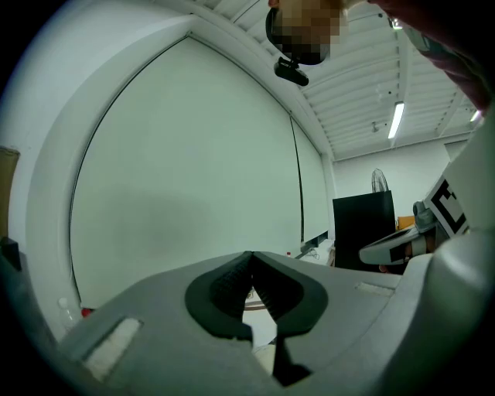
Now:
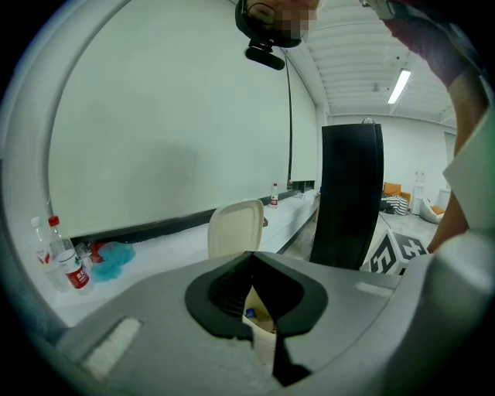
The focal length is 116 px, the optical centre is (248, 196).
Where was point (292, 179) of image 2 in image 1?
[305, 239]
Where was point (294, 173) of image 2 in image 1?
[306, 231]
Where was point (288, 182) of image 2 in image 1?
[302, 244]
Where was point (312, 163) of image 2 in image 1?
[324, 213]
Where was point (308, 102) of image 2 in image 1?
[314, 155]
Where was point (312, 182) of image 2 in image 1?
[326, 233]
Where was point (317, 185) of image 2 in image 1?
[331, 235]
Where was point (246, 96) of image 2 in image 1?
[259, 174]
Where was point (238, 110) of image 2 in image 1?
[252, 191]
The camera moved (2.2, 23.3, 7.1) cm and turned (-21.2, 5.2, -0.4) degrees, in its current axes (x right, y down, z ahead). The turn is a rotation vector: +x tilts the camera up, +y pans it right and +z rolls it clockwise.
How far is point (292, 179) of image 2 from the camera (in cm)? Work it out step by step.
Same point in image 1: (305, 239)
Lens distortion: too large to triangulate
Depth ≈ 140.0 cm
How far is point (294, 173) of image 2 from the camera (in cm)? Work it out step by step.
Same point in image 1: (306, 231)
Lens distortion: too large to triangulate
Depth ≈ 141.7 cm
